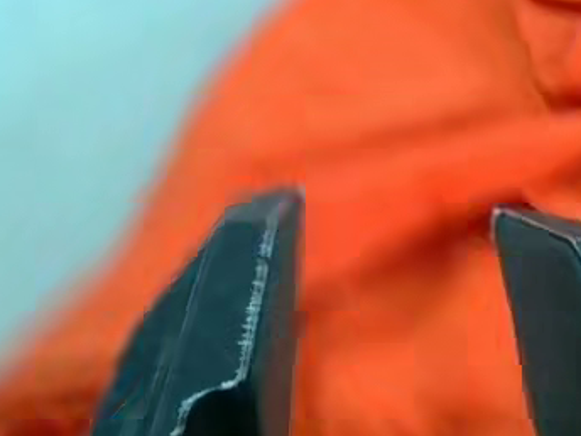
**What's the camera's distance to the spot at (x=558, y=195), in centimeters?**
19.2 centimeters

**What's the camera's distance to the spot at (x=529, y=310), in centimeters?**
8.2 centimeters

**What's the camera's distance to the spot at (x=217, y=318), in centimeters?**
6.6 centimeters

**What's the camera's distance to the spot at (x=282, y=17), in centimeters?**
26.5 centimeters

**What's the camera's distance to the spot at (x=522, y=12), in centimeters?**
22.5 centimeters

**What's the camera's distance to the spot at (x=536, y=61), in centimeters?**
21.3 centimeters

